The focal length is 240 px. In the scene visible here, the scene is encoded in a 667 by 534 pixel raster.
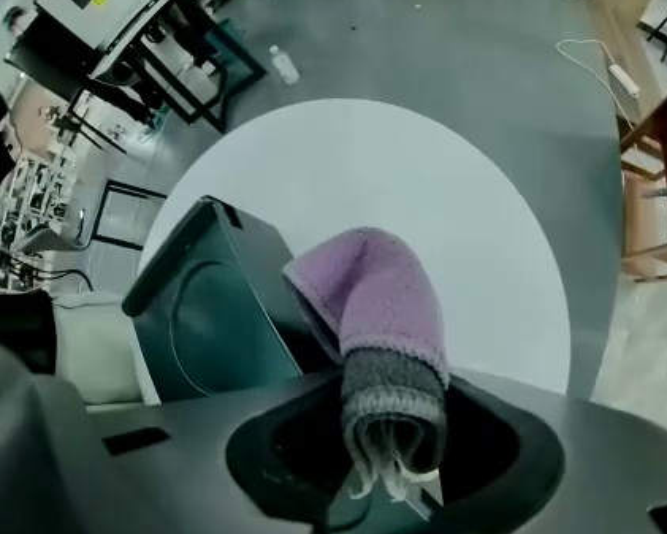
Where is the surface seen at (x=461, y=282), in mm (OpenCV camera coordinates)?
(92, 13, 157)

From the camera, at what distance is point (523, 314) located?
5.31 inches

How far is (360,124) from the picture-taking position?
213 millimetres

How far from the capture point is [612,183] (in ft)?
1.621

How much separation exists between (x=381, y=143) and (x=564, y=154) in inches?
38.46

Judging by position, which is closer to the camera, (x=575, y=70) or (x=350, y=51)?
(x=575, y=70)

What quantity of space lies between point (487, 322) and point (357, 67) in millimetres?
1402

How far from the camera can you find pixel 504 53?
2.379 feet

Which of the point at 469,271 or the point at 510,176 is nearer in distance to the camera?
the point at 469,271

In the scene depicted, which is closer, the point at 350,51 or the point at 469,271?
the point at 469,271

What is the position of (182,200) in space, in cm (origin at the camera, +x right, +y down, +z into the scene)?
(-19.4, -7.9, 29.1)

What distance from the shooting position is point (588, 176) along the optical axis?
0.543m

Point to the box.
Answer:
(211,316)

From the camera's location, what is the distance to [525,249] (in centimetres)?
13.9

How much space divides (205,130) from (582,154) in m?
2.046

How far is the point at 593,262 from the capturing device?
52.1 cm

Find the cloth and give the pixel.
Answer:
(369, 309)

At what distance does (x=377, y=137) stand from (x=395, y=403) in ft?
0.703

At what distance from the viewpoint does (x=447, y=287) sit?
0.162 meters
